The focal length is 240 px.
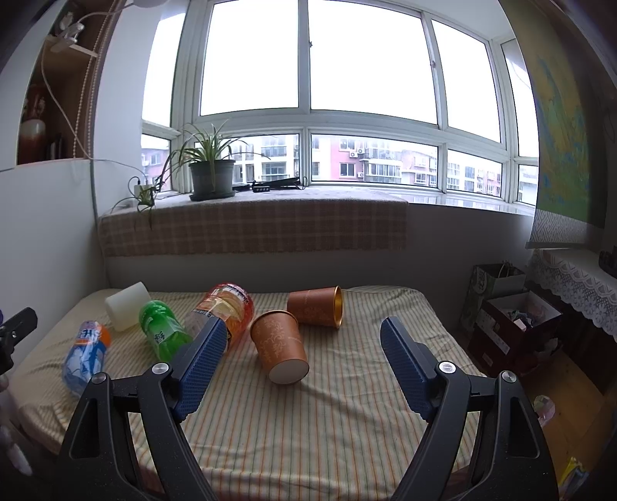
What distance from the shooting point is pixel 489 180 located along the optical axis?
4.328 feet

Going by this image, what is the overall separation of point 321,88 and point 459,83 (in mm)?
1017

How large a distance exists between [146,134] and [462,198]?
1.82 meters

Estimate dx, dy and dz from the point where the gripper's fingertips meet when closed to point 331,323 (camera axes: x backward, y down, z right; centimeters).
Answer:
(-23.2, 6.9, 4.1)

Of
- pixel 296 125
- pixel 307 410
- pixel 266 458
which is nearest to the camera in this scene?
pixel 266 458

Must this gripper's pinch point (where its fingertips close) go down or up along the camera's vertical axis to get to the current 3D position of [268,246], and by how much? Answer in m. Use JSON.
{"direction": "up", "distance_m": 0.060}

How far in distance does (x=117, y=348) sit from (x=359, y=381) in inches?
15.56

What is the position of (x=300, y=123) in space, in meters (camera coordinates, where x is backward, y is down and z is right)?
(-1.156, -0.727, -0.018)

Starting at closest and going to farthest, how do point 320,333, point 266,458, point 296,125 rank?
point 266,458, point 320,333, point 296,125

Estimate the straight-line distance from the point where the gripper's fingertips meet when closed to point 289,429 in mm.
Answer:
170

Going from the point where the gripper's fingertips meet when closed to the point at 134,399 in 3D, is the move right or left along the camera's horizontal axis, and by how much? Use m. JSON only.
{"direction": "left", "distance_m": 0.058}

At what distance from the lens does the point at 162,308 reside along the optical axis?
335 millimetres

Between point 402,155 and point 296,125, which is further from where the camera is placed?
point 402,155

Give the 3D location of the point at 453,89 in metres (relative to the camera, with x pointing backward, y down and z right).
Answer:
(-1.072, -1.129, 1.014)

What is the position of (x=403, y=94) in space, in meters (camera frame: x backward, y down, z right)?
(-1.140, -1.016, 0.622)

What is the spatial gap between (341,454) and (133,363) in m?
0.32

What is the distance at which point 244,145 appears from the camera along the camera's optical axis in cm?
122.0

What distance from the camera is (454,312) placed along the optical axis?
0.70 meters

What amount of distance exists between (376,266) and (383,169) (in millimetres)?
921

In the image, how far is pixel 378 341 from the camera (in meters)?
0.34

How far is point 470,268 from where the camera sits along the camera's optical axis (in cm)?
64.6

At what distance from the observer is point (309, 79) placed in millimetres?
1077

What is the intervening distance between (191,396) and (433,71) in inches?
72.87

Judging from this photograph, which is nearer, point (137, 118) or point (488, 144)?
point (137, 118)

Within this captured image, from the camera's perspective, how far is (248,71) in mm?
1044

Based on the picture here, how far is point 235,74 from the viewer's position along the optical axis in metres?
1.04

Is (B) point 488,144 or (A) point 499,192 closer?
(B) point 488,144
